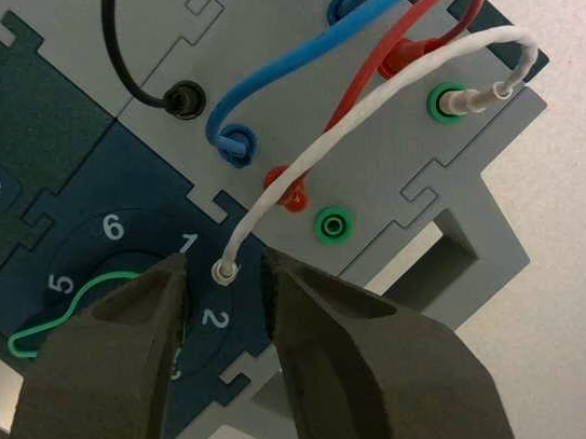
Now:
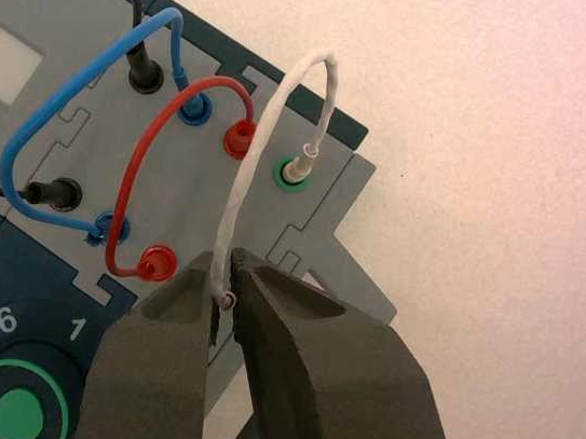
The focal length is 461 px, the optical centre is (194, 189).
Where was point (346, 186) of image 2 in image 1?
[509, 120]
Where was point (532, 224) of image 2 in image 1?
out of view
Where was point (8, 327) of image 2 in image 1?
[114, 234]
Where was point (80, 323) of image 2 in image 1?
[191, 237]
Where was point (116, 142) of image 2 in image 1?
[250, 45]
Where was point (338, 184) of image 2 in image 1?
[498, 120]
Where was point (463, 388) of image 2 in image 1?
[531, 325]
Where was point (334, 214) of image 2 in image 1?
[487, 150]
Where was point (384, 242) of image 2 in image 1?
[487, 174]
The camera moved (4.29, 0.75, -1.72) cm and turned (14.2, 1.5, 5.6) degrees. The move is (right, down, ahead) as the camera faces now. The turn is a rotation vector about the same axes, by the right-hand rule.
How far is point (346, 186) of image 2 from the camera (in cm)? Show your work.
Same point in image 1: (509, 120)
Lens distortion: small
With the camera's turn undone = (509, 120) rotated by (-14.2, -1.5, -5.6) degrees = (485, 206)
Shift in x = 485 - 346 = 139 px
Pixels from centre = 485 - 194 = 291 px
Depth = (focal length * move right - pixels from centre * move ahead) / shift = (461 * 4.29 - 291 * (-1.72)) / 139 = (1977.69 - (-500.52)) / 139 = 2478.21 / 139 = 17.8 cm
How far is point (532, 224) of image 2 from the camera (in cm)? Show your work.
Same point in image 1: out of view, so can't triangulate
Estimated depth: about 25.5 cm
